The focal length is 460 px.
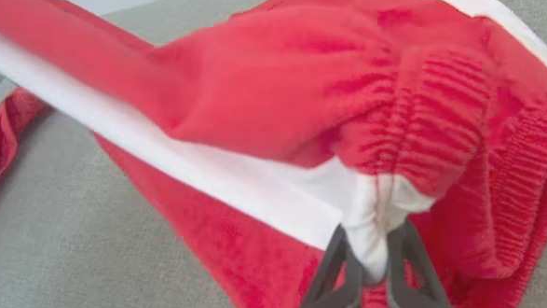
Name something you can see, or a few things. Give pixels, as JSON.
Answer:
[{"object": "shorts", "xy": [319, 81]}]

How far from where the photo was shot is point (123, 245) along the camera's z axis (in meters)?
0.28

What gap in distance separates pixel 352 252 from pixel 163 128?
5.1cm

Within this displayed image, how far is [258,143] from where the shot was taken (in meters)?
0.10

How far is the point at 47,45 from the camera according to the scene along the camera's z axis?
14.4cm

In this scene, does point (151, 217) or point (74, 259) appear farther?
point (74, 259)

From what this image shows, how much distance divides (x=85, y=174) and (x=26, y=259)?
6.5cm

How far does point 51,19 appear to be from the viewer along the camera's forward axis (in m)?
0.15

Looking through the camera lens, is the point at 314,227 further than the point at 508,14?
No

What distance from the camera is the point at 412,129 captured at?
0.268 feet

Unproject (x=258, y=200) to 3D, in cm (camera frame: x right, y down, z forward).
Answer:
(-0.3, 1.1, 11.1)

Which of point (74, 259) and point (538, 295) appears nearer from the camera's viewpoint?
point (538, 295)

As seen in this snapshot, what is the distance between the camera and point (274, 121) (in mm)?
94

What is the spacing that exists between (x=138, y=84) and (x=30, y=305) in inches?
9.52

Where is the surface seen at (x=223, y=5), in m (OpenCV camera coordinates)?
(-0.038, -0.120, 0.398)

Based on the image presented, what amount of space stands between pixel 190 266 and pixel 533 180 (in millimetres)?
172

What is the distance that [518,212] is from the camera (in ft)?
0.42

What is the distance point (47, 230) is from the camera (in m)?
0.34
